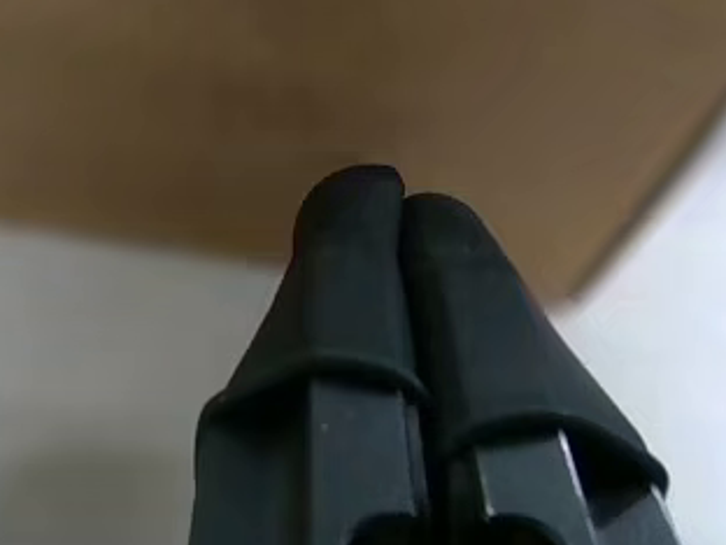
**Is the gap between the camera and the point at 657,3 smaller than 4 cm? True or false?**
false

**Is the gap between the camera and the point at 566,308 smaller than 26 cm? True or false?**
true

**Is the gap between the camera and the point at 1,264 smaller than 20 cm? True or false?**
true

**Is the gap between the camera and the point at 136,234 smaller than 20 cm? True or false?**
true

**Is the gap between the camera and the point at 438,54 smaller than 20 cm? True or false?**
true

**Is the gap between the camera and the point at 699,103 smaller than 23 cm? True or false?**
true

